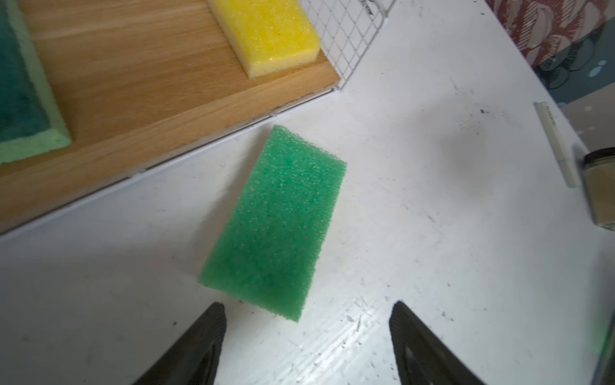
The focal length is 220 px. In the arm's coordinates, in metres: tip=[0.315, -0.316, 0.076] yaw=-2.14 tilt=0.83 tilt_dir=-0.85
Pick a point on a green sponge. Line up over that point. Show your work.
Green sponge: pixel (261, 261)
Where the gripper would land: (281, 298)
Offset right in the picture ≈ -0.013 m
Offset up in the picture ≈ 0.021 m
Picture right, in the arm's axes = (cos(yaw), sin(yaw)) = (cos(-2.14), sin(-2.14)) = (-0.539, -0.842)
Picture up, in the arm's axes = (-sin(yaw), cos(yaw)) = (0.842, -0.539)
Move = offset right * picture right + offset up * picture up = -0.013 * (-0.539, -0.842) + 0.021 * (0.842, -0.539) = (0.025, 0.000) m
Goal = tip + move = (0.315, -0.316) + (0.025, 0.000) = (0.340, -0.316) m
Distance to move = sqrt(0.025^2 + 0.000^2) = 0.025 m
Lined up before moving (within 0.02 m)? 0.025 >= 0.02, so no
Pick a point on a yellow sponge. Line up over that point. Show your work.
Yellow sponge: pixel (270, 32)
Where the gripper would land: (281, 298)
Offset right in the picture ≈ -0.018 m
Offset up in the picture ≈ 0.183 m
Picture right, in the arm's axes = (cos(yaw), sin(yaw)) = (cos(-2.14), sin(-2.14)) = (-0.539, -0.842)
Picture up, in the arm's axes = (-sin(yaw), cos(yaw)) = (0.842, -0.539)
Move = offset right * picture right + offset up * picture up = -0.018 * (-0.539, -0.842) + 0.183 * (0.842, -0.539) = (0.164, -0.083) m
Goal = tip + move = (0.315, -0.316) + (0.164, -0.083) = (0.479, -0.399) m
Distance to move = sqrt(0.164^2 + (-0.083)^2) = 0.184 m
Lined up before moving (within 0.02 m)? 0.184 >= 0.02, so no
